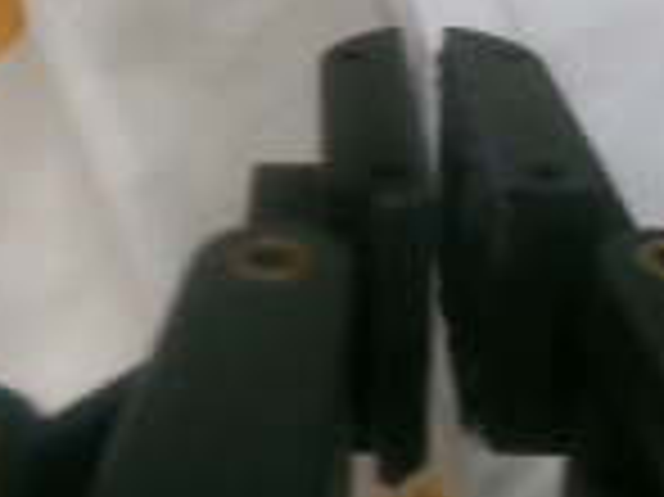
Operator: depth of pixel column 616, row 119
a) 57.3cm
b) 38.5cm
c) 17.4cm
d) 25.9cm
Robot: c
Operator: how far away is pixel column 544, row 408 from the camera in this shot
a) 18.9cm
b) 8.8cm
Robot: b
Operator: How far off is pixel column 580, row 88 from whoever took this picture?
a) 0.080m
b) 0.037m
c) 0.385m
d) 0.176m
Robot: d
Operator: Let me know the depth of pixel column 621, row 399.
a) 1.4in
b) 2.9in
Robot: b
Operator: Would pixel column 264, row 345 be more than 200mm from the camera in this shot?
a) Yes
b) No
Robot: b
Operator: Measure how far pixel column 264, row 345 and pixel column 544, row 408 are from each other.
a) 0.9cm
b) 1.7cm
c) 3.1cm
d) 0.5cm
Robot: c
